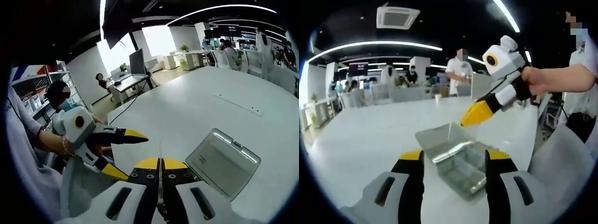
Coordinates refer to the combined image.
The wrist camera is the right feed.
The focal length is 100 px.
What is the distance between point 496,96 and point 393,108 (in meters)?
0.878

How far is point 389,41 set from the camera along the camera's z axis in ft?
7.674

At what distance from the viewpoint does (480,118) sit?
144 mm

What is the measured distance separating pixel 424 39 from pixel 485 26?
2313 mm

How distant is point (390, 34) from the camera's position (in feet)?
7.052

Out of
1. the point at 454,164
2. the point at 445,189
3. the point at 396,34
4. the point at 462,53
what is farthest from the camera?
the point at 396,34

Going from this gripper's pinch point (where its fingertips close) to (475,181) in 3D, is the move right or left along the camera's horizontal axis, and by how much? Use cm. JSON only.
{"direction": "right", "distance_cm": 5.9}

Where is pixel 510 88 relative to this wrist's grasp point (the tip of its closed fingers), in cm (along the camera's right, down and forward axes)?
(9.0, -8.1, 0.7)

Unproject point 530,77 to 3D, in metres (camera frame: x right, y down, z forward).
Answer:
(0.157, -0.061, 0.149)

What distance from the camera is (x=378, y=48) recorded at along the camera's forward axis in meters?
3.196

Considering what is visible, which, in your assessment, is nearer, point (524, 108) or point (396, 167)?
point (396, 167)

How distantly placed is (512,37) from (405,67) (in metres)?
5.641

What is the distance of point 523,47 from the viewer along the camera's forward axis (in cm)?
269.9

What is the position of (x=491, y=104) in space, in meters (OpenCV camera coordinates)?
(0.057, -0.005, 0.139)

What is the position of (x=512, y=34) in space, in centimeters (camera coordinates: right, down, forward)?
(200.8, -244.4, 216.4)

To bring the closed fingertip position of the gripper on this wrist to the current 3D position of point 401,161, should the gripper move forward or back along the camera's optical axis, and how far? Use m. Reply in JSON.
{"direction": "back", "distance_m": 0.051}

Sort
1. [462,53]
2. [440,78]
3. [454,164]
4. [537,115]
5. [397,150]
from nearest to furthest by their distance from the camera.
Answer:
[454,164]
[397,150]
[537,115]
[462,53]
[440,78]

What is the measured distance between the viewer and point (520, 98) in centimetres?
17.5

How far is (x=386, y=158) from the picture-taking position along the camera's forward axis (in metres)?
0.237

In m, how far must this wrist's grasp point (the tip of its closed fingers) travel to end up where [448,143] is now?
0.174

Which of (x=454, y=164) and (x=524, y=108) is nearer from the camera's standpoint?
(x=454, y=164)

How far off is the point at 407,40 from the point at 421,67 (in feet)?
6.049

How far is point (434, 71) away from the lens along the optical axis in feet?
12.951

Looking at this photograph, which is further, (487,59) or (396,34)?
(396,34)

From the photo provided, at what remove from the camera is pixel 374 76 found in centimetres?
417.1

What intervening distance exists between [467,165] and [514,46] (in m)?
0.277

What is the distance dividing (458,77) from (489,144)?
1.370m
